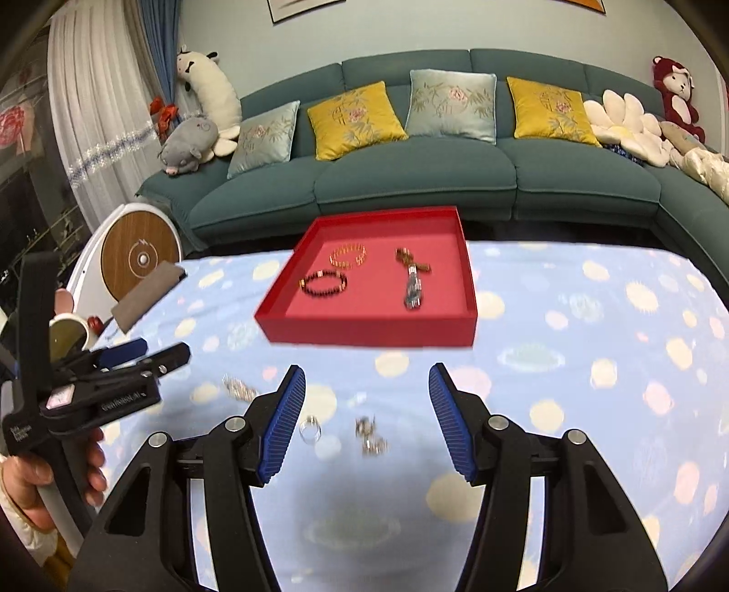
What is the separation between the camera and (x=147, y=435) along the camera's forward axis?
0.240 metres

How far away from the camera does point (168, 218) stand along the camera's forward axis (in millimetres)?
1090

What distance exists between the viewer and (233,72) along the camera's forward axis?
4.271ft

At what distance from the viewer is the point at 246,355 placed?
12.86 inches

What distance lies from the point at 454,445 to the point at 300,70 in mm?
1894

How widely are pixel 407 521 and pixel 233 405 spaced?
8.50 inches

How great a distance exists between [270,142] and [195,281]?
1013 millimetres

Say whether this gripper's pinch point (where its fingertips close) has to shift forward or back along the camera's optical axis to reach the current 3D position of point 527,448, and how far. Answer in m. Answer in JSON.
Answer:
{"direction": "back", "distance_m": 0.069}

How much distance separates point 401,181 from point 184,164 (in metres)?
1.066

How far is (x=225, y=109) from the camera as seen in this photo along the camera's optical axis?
1.368 meters

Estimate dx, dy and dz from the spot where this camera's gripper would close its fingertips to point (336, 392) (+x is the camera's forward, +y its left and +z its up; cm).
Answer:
(13.6, 2.9, -5.9)

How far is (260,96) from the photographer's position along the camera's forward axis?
1.341 m

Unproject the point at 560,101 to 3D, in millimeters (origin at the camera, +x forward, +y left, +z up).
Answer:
(801, -888, 880)

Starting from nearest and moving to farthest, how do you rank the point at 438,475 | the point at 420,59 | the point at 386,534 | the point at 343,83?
the point at 386,534 < the point at 438,475 < the point at 420,59 < the point at 343,83

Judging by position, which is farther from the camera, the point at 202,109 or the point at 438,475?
the point at 202,109

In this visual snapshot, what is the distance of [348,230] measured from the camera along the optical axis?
18.65 inches

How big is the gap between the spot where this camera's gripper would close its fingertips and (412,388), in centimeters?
14.1

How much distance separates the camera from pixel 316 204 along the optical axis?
0.973 m

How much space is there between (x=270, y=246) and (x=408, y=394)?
133.7cm

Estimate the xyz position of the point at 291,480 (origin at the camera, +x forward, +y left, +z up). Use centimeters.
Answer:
(19.9, 6.3, -16.0)

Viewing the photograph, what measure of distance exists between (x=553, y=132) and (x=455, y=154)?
52.8 centimetres

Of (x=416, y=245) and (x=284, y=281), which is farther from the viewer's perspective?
(x=416, y=245)

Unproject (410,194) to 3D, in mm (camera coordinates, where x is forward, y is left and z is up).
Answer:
(860, -149, 326)

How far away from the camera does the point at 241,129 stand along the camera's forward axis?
131.4 cm

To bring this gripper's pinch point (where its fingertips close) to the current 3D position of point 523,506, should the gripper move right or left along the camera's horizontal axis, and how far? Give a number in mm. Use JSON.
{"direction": "right", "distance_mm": 35}

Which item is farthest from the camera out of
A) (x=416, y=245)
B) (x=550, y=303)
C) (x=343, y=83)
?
(x=343, y=83)

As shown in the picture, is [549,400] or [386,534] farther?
[549,400]
